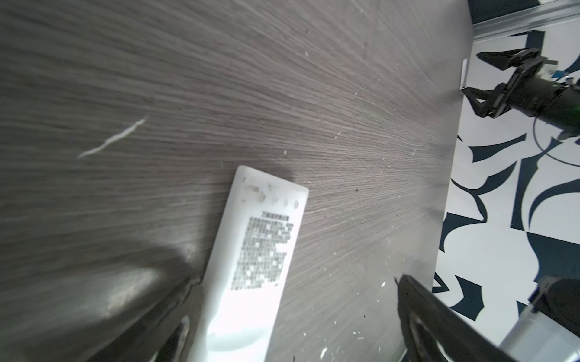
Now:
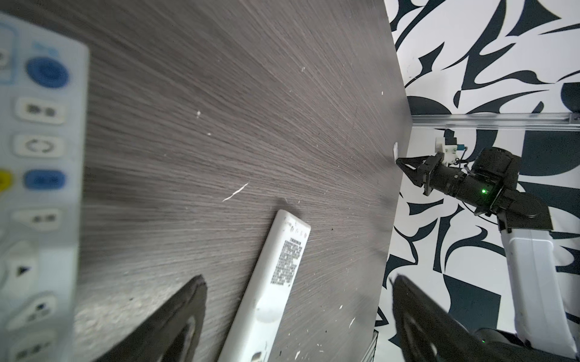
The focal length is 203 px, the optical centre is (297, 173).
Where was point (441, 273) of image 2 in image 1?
[524, 231]
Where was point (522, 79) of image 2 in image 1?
out of view
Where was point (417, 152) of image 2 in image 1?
[481, 79]
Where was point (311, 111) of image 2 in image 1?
out of view
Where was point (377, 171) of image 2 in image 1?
[423, 104]
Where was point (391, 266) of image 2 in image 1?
[450, 226]
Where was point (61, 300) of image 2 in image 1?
out of view
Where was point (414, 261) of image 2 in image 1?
[482, 219]
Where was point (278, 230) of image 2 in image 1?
[235, 201]
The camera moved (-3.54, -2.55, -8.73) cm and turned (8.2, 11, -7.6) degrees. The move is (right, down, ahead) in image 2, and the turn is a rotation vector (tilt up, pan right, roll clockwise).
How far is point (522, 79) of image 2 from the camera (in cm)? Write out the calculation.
Same point in image 1: out of view, so can't triangulate
Estimated depth ≈ 48.3 cm
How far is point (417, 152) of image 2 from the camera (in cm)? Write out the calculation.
Same point in image 1: (481, 79)
Lens distortion: small, but non-square pixels can throw off triangulation
Estimated depth ≈ 75.3 cm
